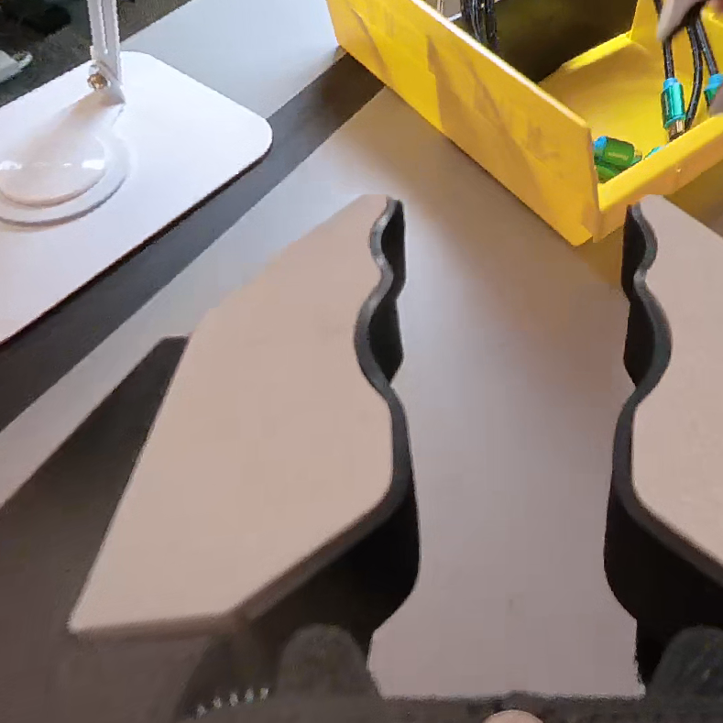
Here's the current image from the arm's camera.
Pixel [526, 432] has a depth from the camera of 36.4 centimeters.
Pixel [32, 573] has a depth from the camera of 7.6 centimeters.
Pixel [27, 593] has a depth from the camera of 7.5 centimeters.
Pixel [313, 323] has a depth from the camera of 9.9 centimeters.
Pixel [639, 122] has a depth from the camera of 46.6 centimeters.
